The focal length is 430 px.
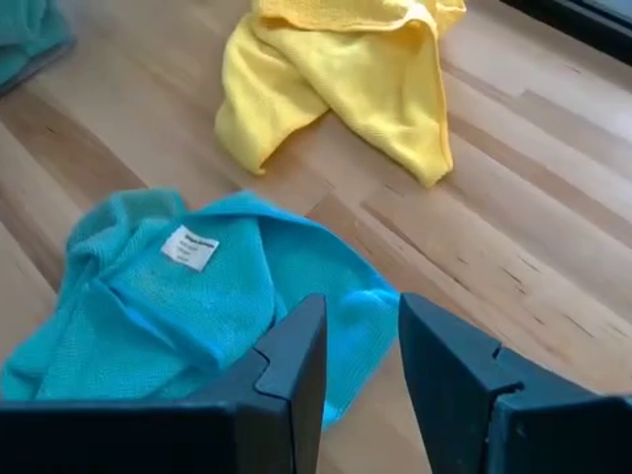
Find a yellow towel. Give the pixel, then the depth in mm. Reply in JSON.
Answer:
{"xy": [346, 66], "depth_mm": 313}

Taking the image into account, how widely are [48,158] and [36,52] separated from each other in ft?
0.332

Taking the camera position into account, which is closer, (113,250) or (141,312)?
(141,312)

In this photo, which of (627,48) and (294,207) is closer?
(294,207)

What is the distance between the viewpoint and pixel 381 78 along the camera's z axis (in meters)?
0.313

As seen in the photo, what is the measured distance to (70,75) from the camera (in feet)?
1.176

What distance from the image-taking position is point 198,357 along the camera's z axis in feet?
0.725

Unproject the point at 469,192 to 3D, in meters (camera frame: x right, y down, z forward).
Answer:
(0.103, -0.029, 0.282)

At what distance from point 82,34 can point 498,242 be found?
1.271ft

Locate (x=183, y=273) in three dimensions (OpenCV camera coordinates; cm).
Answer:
(-7.6, 2.1, 24.7)

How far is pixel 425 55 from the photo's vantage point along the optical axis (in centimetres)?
30.0

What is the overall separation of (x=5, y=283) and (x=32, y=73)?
0.189 m

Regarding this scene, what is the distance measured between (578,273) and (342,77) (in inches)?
8.08

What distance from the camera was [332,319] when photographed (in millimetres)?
243

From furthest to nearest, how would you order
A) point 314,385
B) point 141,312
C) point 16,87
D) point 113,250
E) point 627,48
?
point 16,87, point 627,48, point 113,250, point 141,312, point 314,385

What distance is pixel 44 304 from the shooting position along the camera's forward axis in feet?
0.889

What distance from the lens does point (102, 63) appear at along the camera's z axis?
1.188 ft

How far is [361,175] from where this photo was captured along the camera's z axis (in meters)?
0.294
